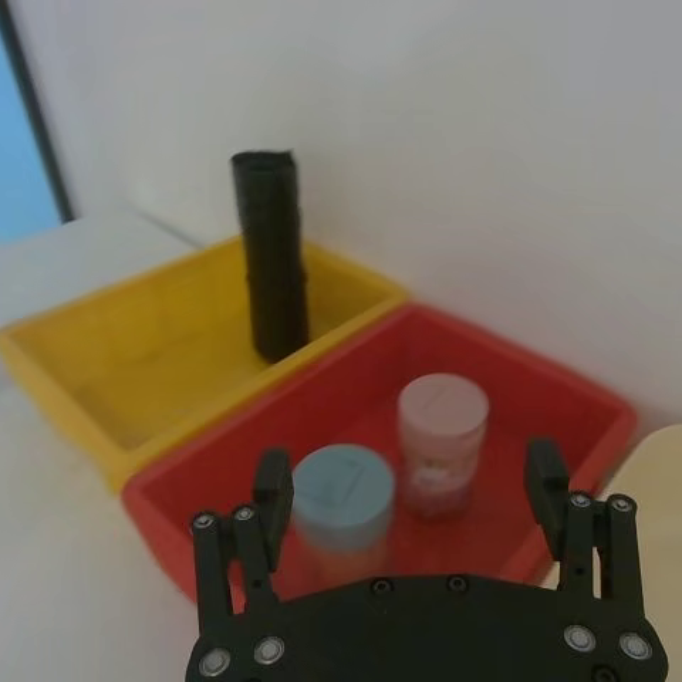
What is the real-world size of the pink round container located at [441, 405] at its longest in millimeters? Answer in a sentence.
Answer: The longest measurement of the pink round container located at [441, 405] is around 84 mm.
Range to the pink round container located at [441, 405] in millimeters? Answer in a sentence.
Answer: The pink round container located at [441, 405] appears at a camera distance of 310 mm.
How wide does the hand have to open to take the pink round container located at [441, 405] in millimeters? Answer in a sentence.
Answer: A gripper closing on the pink round container located at [441, 405] needs an opening of about 43 mm.
